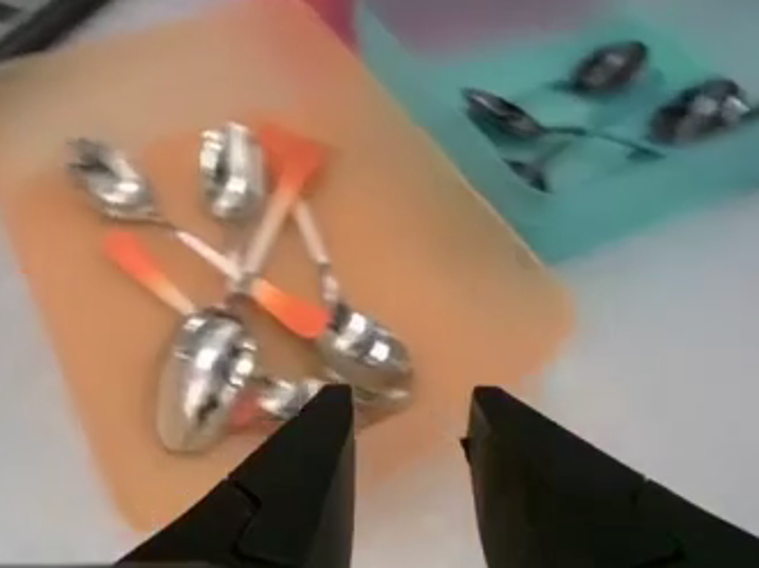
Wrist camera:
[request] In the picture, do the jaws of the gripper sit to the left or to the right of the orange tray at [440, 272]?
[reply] Left
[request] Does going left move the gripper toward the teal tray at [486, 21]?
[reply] No
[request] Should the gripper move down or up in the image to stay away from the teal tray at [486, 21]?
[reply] Down
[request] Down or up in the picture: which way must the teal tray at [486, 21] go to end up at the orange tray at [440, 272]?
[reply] Down
